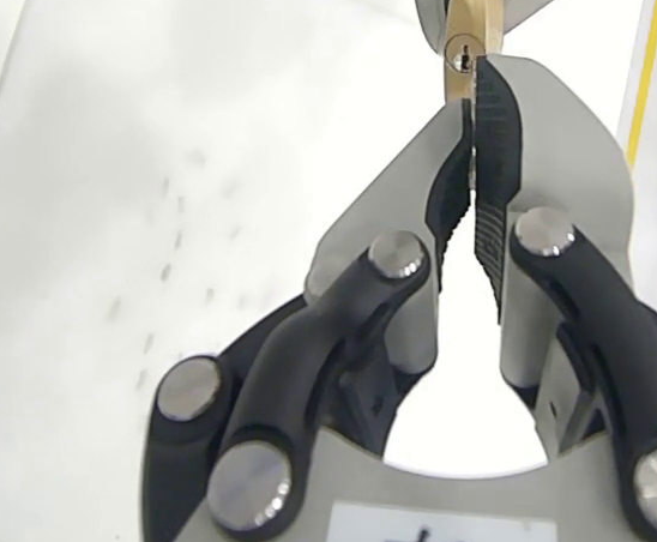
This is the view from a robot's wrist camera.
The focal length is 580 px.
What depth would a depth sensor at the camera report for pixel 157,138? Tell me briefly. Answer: The camera is separated from pixel 157,138 by 25.4 cm.
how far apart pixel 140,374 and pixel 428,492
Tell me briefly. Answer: The 3D distance between pixel 140,374 and pixel 428,492 comes to 23.2 cm.
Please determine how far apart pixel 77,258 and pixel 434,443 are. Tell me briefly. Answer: The Euclidean distance from pixel 77,258 to pixel 434,443 measures 27.1 cm.
